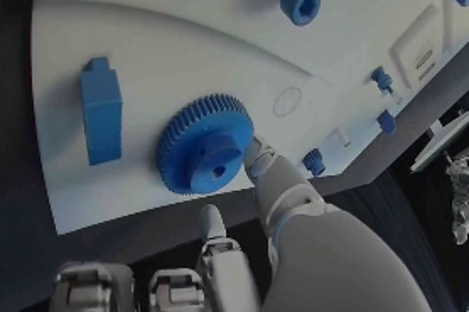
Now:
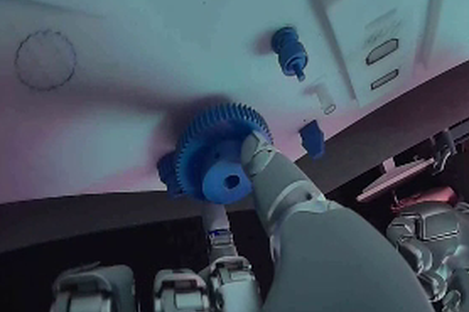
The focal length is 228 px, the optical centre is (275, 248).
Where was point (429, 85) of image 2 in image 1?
[455, 57]
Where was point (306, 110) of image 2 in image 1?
[384, 105]
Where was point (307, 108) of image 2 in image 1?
[385, 103]
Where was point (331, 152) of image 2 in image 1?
[397, 128]
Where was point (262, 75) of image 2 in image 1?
[363, 95]
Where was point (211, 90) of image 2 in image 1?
[342, 107]
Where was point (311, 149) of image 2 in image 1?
[386, 128]
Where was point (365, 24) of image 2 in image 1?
[415, 52]
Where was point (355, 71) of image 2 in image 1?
[410, 75]
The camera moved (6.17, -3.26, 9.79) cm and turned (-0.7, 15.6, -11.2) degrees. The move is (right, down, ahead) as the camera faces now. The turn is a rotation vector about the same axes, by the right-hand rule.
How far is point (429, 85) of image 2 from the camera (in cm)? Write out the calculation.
Same point in image 1: (455, 57)
Lens distortion: too large to triangulate
Depth ≈ 19.6 cm
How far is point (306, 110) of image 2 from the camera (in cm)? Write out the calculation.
Same point in image 1: (384, 105)
Lens distortion: too large to triangulate
Depth ≈ 16.6 cm
